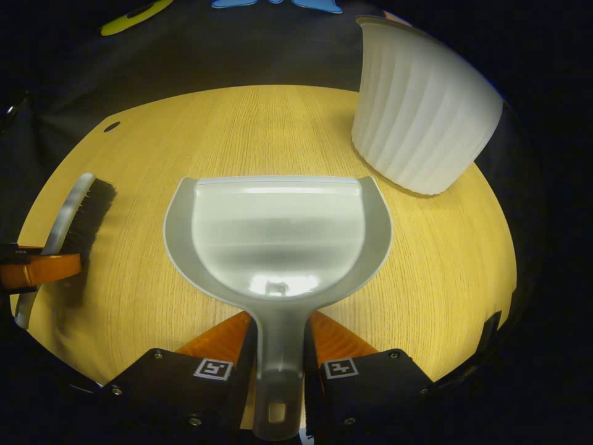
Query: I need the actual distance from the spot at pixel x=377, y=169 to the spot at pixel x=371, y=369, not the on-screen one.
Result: Roughly 228 mm.
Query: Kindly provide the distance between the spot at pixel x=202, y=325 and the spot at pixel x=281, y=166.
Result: About 201 mm, straight-line.
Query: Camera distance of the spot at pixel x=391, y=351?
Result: The depth is 72 mm.
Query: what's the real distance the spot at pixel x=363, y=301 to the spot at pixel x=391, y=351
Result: 87 mm or so.
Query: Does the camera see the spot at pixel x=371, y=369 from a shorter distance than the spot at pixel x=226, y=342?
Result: Yep
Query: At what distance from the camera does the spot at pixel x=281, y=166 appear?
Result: Depth: 227 mm.
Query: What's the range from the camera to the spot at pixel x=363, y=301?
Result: It's about 159 mm away.
